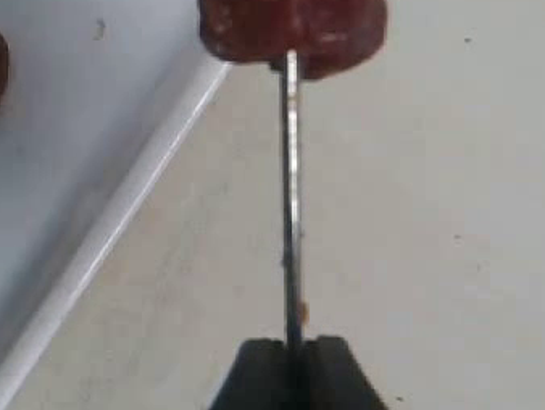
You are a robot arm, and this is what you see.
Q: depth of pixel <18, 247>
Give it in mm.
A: About 215 mm.
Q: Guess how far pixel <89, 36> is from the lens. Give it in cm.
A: About 22 cm.
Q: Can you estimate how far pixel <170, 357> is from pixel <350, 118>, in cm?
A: I'd say 7 cm.
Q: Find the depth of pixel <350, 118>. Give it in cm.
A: Its depth is about 19 cm.
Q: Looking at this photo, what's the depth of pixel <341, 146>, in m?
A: 0.19 m, roughly.
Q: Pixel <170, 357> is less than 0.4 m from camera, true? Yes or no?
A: yes
